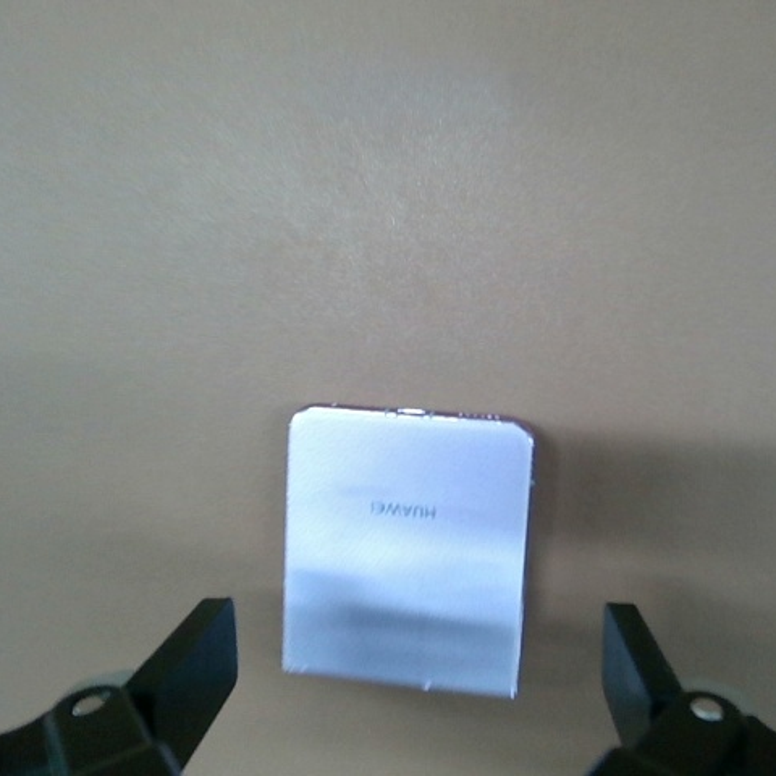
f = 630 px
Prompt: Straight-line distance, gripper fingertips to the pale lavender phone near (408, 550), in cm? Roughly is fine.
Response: around 3 cm

